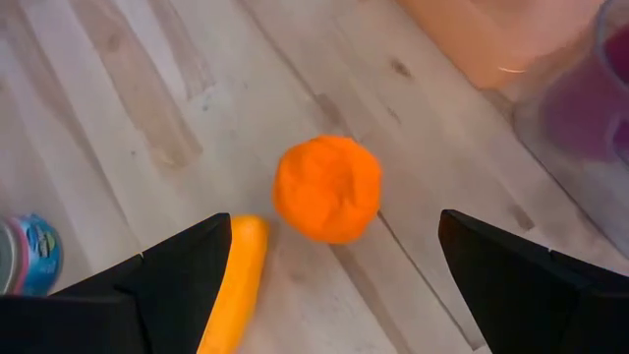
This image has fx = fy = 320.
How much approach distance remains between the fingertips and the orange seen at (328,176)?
8.7cm
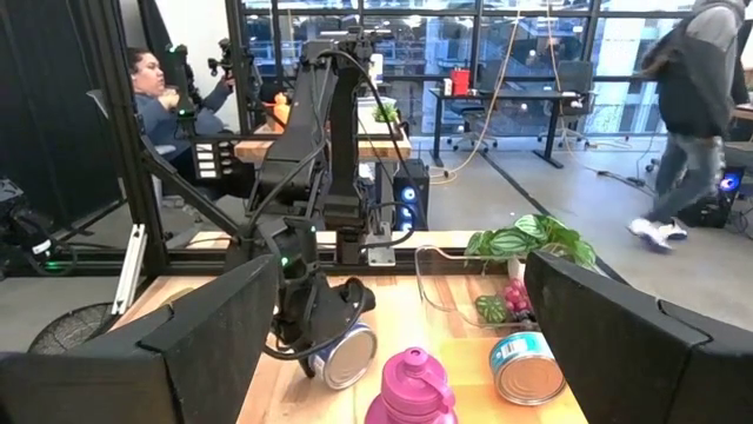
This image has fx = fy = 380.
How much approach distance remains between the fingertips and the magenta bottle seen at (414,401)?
9.4cm
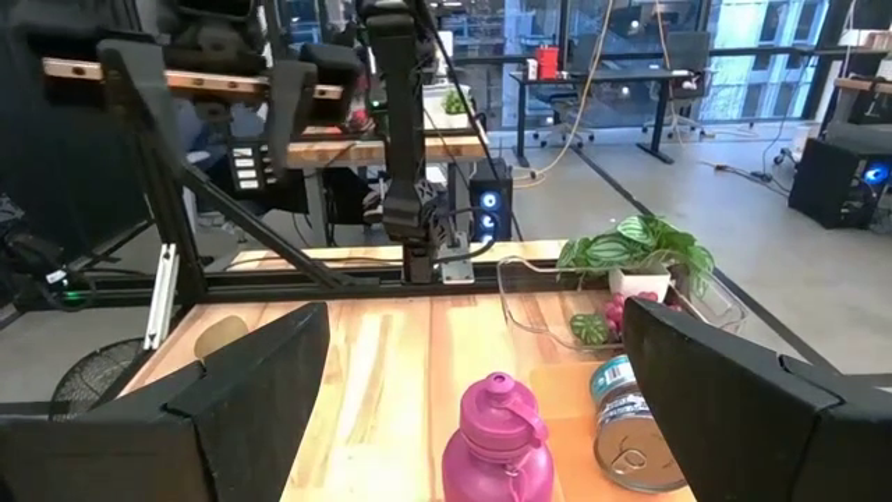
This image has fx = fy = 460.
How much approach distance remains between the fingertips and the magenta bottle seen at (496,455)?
10.2cm
